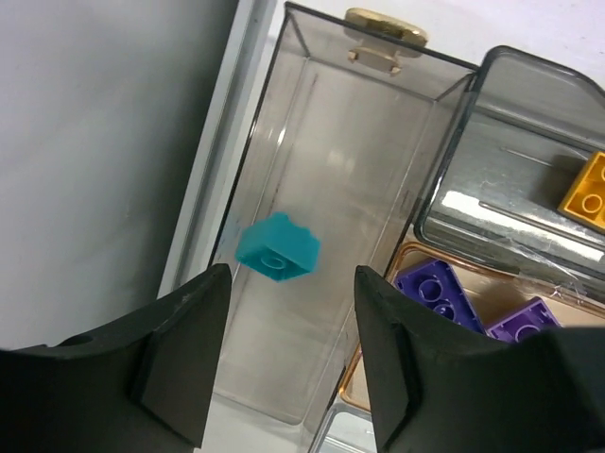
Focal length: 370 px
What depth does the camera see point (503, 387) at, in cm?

4.4 centimeters or so.

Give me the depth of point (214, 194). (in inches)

I'd estimate 8.9 inches.

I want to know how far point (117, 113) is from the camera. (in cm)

Close to 23.1 centimeters.

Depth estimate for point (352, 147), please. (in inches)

Roughly 8.3 inches from the viewpoint.

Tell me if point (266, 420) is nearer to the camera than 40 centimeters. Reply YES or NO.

YES

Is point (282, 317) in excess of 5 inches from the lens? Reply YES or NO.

YES

